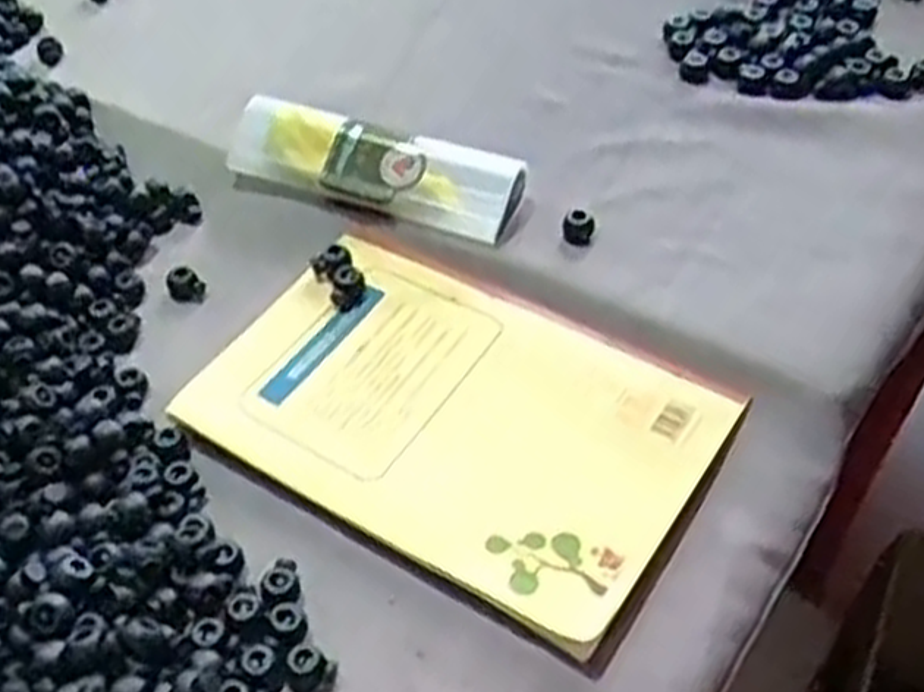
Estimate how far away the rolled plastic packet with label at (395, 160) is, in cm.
57.8
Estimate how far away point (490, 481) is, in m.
0.484
